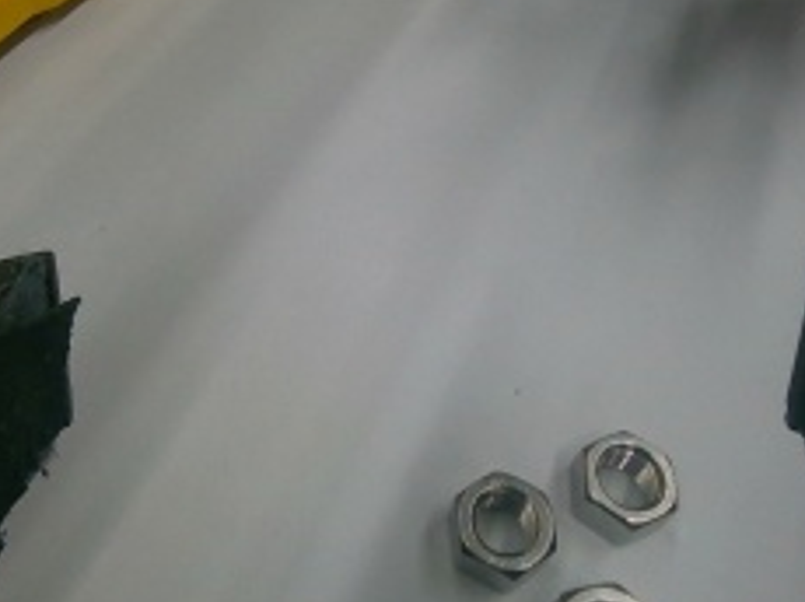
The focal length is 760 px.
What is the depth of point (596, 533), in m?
0.174
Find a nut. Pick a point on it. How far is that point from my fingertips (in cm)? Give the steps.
Where the fingertips would meet: at (425, 281), depth ≈ 11.4 cm
Nut: at (502, 519), depth ≈ 17.2 cm
Ahead = object depth - fingertip depth = 17.2 - 11.4 = 5.8 cm
Right of the fingertips ≈ 2.3 cm
Down from the fingertips ≈ 5.8 cm
Distance = √(ahead² + right² + down²) = √(5.8² + 2.3² + 5.8²) = 8.5 cm
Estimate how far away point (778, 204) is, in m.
0.241
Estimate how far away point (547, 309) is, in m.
0.212
